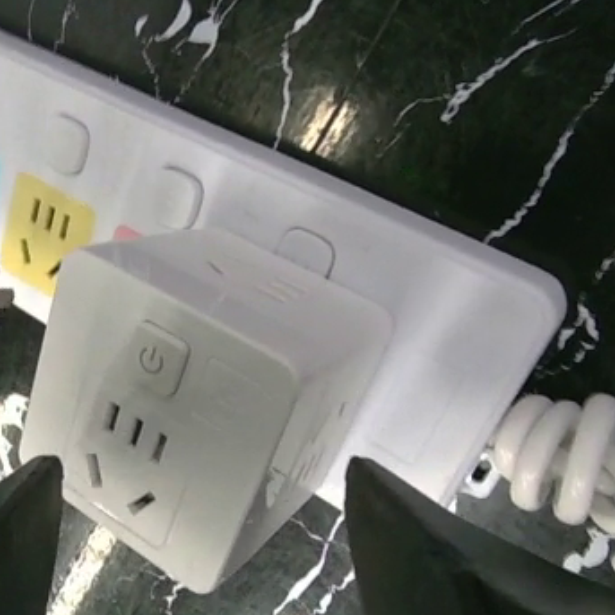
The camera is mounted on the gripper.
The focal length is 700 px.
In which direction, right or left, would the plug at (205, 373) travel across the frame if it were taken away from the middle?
left

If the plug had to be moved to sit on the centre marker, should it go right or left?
right

